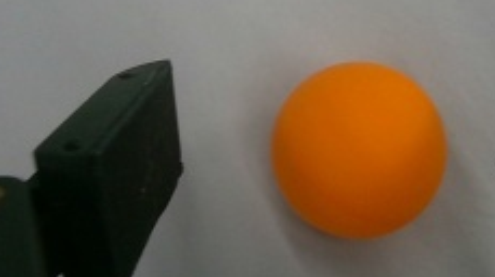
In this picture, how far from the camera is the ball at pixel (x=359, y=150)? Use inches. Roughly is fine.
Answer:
4 inches
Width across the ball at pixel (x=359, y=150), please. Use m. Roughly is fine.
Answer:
0.04 meters
